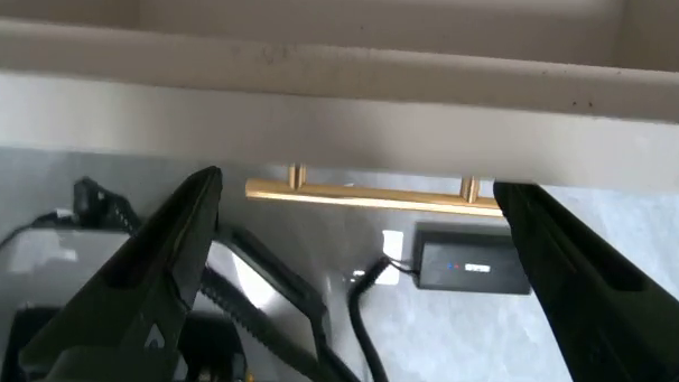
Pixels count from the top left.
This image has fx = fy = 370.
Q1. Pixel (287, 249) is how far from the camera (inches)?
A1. 27.2

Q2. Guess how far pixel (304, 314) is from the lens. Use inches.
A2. 18.6

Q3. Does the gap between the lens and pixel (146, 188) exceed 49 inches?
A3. No

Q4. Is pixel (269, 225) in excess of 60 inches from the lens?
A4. No

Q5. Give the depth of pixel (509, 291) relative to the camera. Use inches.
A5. 26.5

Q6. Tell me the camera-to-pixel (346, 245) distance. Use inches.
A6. 27.1

